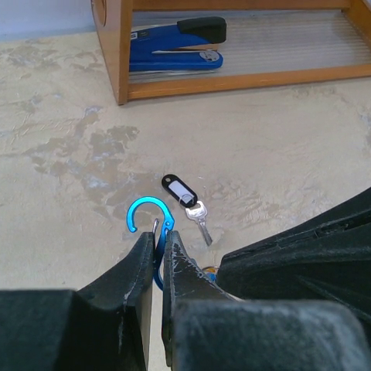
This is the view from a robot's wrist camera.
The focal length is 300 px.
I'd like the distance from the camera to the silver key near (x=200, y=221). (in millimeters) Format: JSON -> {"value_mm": 335}
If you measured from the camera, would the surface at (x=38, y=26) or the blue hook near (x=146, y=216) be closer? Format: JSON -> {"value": "blue hook near (x=146, y=216)"}
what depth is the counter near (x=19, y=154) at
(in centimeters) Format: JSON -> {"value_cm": 32.6}
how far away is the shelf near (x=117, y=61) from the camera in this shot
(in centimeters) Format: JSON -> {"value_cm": 32.6}
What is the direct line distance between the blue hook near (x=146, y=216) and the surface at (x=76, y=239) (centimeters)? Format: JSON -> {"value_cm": 7.5}
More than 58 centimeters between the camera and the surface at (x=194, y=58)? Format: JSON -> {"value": false}
